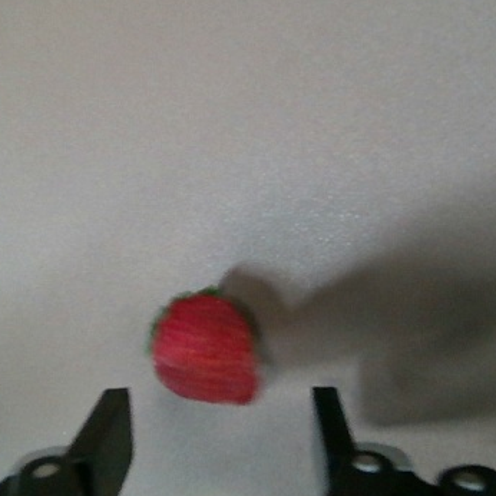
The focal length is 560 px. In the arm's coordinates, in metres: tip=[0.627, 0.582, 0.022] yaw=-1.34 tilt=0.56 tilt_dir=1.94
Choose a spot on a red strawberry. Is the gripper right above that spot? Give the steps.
Red strawberry: at (204, 357)
Spot straight below the gripper: (234, 404)
Gap right in the image ≈ -0.008 m
Gap up in the image ≈ 0.015 m
Image right, in the arm's axes = (cos(yaw), sin(yaw)) = (cos(-1.34), sin(-1.34)) = (0.229, -0.973)
Image up, in the arm's axes = (-sin(yaw), cos(yaw)) = (0.973, 0.229)
Move = gap right · image right + gap up · image up = -0.008 · (0.229, -0.973) + 0.015 · (0.973, 0.229) = (0.013, 0.011) m
New position = tip + move = (0.627, 0.582) + (0.013, 0.011) = (0.640, 0.593) m
Distance to move = √(0.013² + 0.011²) = 0.017 m
Lined up (within 0.02 m)? 0.017 < 0.02, so yes
